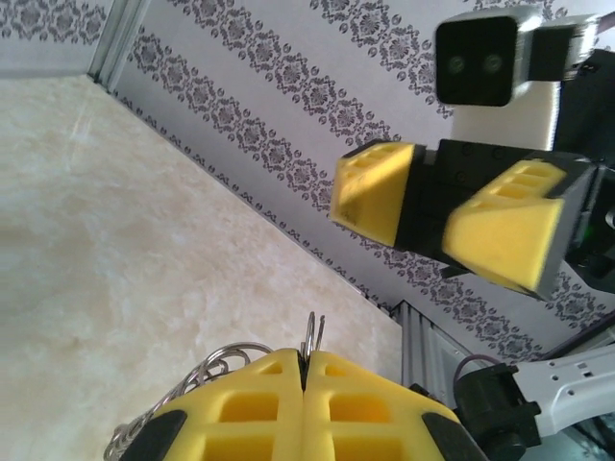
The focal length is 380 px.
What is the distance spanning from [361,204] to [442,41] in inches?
3.68

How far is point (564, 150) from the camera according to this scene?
8.94 inches

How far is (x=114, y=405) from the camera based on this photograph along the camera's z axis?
0.993 ft

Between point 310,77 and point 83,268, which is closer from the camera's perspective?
point 83,268

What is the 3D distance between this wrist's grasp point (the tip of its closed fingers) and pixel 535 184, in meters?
0.11

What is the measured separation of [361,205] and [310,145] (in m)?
0.53

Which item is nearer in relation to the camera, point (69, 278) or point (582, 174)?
point (582, 174)

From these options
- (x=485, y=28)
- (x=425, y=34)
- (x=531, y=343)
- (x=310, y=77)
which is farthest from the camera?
(x=531, y=343)

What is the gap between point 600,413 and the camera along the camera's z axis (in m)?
0.38

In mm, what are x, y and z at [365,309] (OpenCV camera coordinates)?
(110, 129, 642)

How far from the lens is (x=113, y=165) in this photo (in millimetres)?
518

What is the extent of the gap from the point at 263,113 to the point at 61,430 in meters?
0.56

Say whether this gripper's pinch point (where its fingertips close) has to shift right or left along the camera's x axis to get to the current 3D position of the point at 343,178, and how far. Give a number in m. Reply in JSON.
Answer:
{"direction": "right", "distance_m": 0.019}

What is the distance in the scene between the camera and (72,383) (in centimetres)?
29.5

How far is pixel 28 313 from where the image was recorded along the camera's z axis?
12.34 inches

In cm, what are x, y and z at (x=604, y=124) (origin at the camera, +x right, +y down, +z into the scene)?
(17.5, -6.3, 21.6)

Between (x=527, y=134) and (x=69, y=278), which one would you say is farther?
(x=69, y=278)

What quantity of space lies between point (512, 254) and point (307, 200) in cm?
60.0

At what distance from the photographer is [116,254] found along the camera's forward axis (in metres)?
0.41

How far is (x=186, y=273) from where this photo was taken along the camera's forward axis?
45.8 cm

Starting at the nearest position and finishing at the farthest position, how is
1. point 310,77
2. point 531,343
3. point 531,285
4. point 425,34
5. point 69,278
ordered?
point 531,285, point 69,278, point 425,34, point 310,77, point 531,343

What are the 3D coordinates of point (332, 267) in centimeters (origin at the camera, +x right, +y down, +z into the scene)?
(6.3, 6.9, 76.9)

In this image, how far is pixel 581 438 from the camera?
53.5 cm

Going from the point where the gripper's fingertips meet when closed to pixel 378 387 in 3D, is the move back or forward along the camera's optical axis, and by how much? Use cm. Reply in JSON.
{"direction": "back", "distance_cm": 2.1}

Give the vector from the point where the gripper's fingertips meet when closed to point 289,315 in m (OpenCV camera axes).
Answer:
(-0.016, 0.077, 0.421)

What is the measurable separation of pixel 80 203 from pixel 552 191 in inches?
18.02

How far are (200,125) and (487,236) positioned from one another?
26.60 inches
